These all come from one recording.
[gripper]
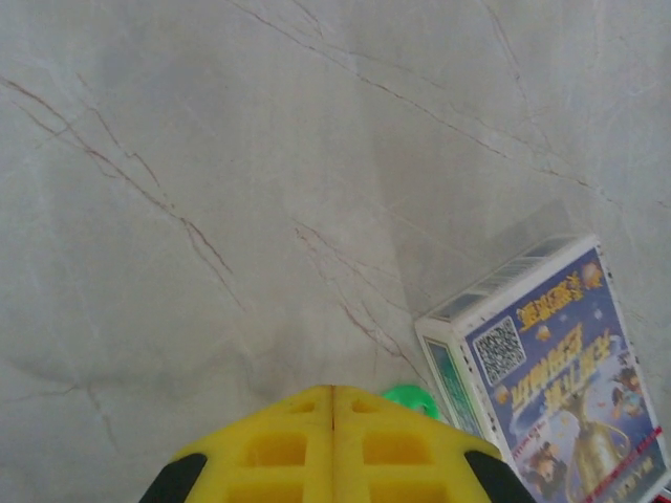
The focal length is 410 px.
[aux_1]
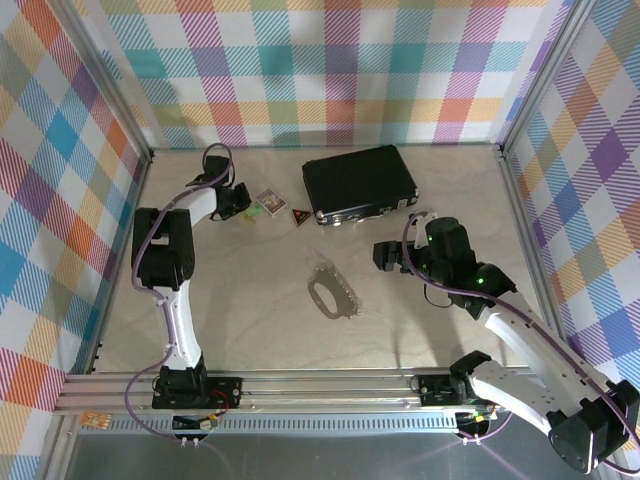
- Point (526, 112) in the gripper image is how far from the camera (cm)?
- 13.3 centimeters
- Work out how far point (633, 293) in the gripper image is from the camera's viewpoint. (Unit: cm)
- 15.4 centimeters
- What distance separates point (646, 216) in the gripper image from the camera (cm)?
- 15.7 centimeters
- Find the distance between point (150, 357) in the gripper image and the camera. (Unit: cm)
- 9.3 centimeters
